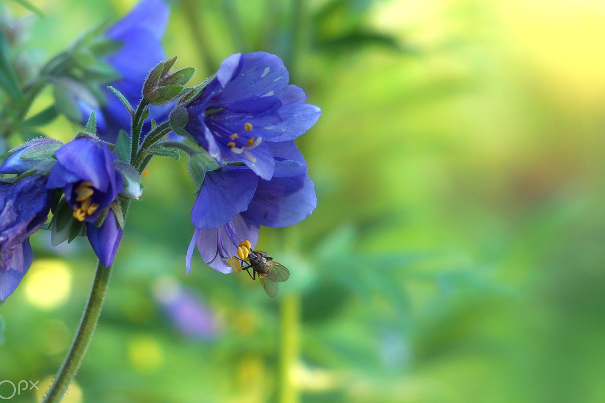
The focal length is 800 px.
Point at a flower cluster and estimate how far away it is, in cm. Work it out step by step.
Pixel: (248, 155)
Opposite edges: (228, 271), (263, 52)
Apparent size = sqrt((263 - 228)^2 + (271 - 52)^2) = 222 px
True size ≈ 3.2 cm
Distance from the camera = focal length * true size / apparent size = 800 * 3.2 / 222 = 11.5 cm
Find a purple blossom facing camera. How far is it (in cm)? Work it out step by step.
Pixel: (250, 111)
Opposite edges: (198, 142), (295, 85)
Apparent size = sqrt((295 - 198)^2 + (142 - 85)^2) = 113 px
True size ≈ 1.6 cm
Distance from the camera = focal length * true size / apparent size = 800 * 1.6 / 113 = 11.3 cm
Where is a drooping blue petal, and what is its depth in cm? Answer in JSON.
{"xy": [252, 78], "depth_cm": 11.2}
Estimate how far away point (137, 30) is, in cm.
15.4
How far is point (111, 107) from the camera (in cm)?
15.0
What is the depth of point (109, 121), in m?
0.152
